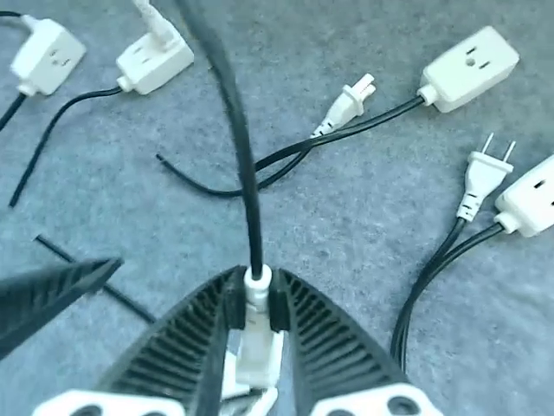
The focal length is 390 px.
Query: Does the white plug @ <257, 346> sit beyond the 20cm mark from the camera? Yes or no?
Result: no
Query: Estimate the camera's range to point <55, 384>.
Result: 25.9cm
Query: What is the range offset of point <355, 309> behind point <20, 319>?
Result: 10.7cm
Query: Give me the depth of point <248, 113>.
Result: 27.3cm
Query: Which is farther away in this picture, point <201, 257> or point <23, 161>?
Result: point <23, 161>
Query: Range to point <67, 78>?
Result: 31.2cm
